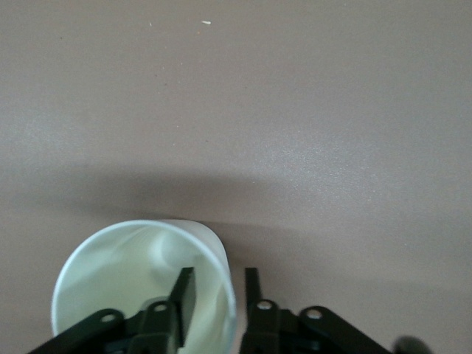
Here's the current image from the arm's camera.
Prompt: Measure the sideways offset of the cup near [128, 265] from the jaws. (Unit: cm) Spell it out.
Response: Left: five centimetres

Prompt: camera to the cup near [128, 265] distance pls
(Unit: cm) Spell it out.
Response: Sixteen centimetres

